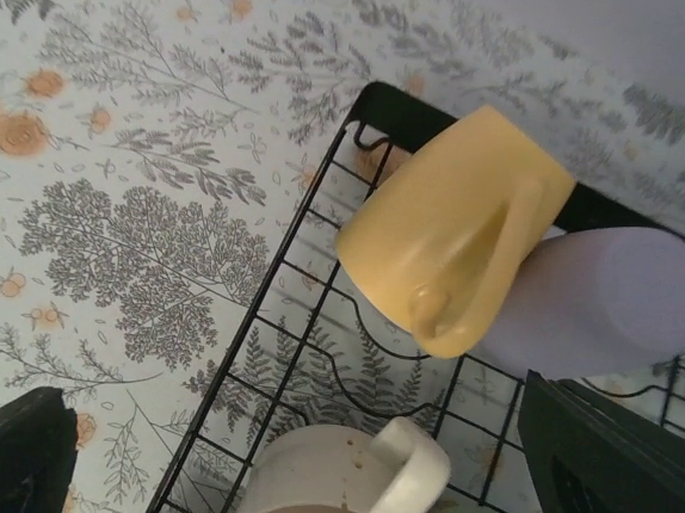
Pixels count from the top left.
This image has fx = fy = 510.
1. If objects are stored in an array ordered by image column, with index 0 at the left, which gets index 0: the handle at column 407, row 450 or the smooth lavender tumbler?
the handle
2. Viewed in portrait after a clockwise quarter-turn, does the smooth lavender tumbler lie toward the top or bottom?
bottom
